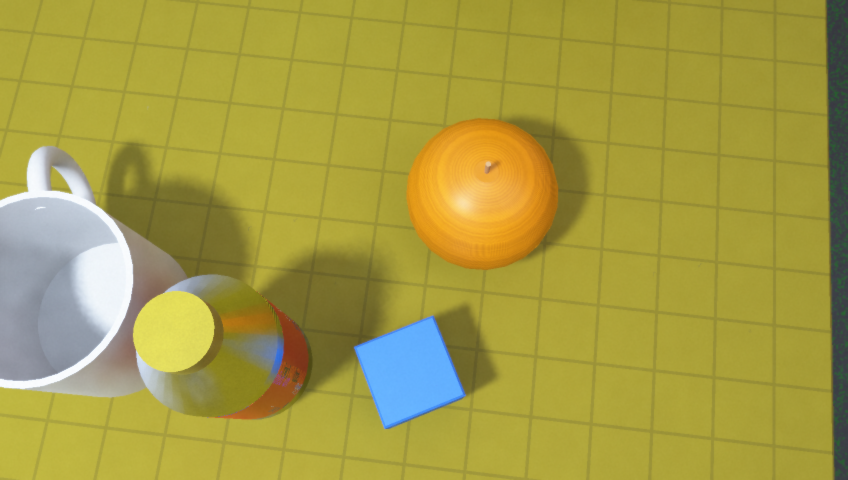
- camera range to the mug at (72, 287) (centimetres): 41.8
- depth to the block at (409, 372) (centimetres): 36.7
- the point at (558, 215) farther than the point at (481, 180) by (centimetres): 7.2
